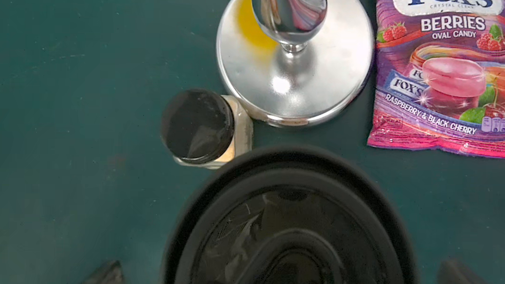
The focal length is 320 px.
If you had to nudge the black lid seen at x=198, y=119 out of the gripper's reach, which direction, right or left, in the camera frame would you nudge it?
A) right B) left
B
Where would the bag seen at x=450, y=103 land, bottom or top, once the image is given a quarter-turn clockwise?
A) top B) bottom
B
